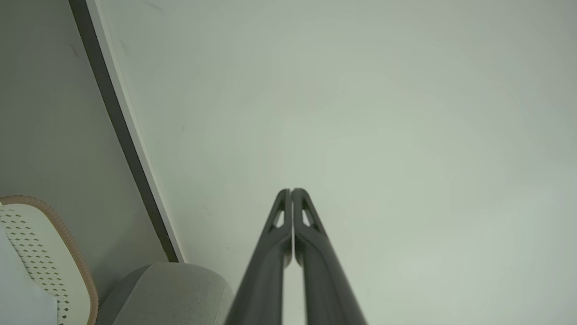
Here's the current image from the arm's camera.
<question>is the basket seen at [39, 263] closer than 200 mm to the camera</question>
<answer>nope</answer>
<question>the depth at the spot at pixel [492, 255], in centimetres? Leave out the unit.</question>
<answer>87.3</answer>
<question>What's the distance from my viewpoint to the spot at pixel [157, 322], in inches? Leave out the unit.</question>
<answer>19.9</answer>
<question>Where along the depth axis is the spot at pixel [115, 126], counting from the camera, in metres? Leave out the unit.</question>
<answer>0.656</answer>
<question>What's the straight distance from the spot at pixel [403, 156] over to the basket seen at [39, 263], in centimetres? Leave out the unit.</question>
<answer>84.3</answer>
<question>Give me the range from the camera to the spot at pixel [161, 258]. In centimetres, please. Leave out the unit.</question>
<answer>88.3</answer>
